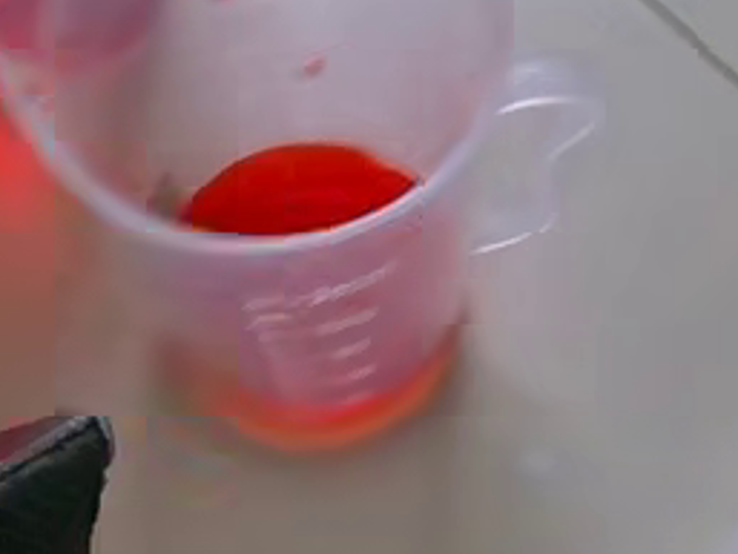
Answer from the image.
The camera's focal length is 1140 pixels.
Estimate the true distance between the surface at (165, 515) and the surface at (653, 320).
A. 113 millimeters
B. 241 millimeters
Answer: A
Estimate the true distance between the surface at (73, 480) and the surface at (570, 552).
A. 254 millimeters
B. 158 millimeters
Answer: B
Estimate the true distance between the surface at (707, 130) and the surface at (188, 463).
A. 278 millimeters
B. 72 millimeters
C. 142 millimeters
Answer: C
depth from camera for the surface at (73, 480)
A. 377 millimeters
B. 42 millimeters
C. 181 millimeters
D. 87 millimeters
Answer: D
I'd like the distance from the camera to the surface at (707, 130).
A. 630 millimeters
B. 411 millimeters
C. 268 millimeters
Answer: C
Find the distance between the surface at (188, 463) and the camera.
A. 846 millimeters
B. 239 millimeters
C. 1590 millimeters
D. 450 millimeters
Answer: B
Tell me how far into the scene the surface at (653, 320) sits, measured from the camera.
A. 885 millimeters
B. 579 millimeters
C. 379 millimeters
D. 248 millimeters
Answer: D
